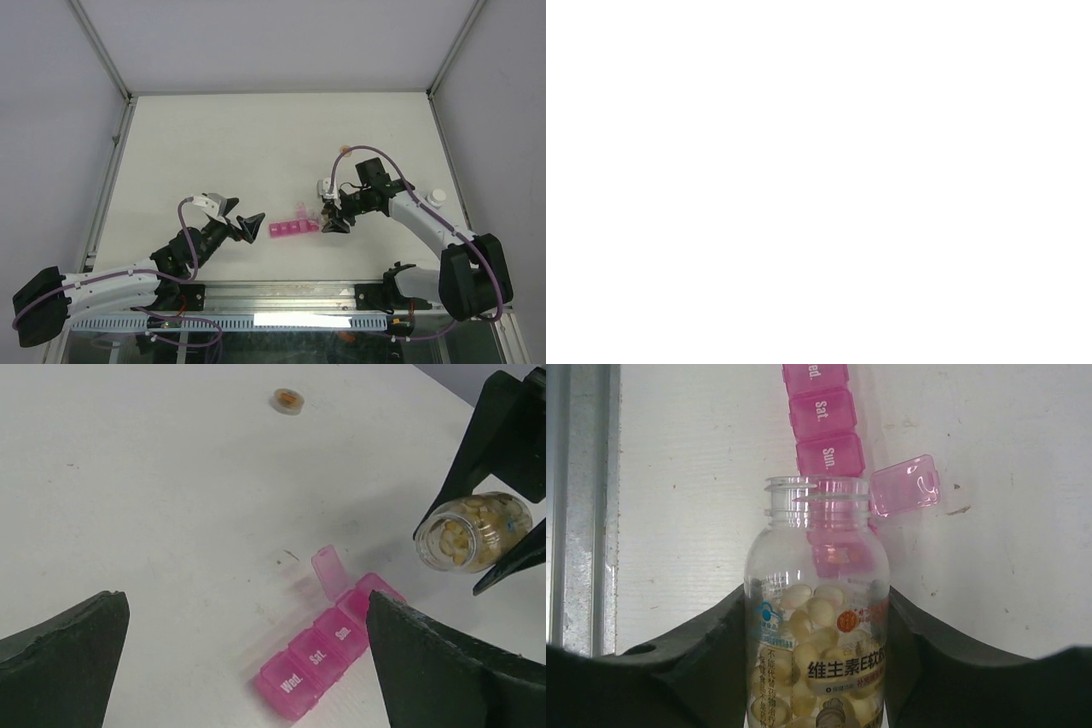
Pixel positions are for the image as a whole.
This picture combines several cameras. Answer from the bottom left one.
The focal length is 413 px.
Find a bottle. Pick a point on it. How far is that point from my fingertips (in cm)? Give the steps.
Where the fingertips would meet: at (245, 601), depth: about 14.9 cm
Bottle: at (472, 532), depth: about 25.3 cm
Forward = object depth - fingertip depth = 25.3 - 14.9 = 10.4 cm
Right of the fingertips: about 14.1 cm
Down from the fingertips: about -3.0 cm
Total distance = sqrt(forward^2 + right^2 + down^2) = sqrt(10.4^2 + 14.1^2 + (-3.0)^2) = 17.8 cm
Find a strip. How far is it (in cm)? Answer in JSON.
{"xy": [319, 658], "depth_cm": 28.0}
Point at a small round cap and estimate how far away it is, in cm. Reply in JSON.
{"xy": [287, 400], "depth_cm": 50.6}
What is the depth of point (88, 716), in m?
0.116
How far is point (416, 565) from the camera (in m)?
0.394
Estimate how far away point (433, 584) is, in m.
0.381
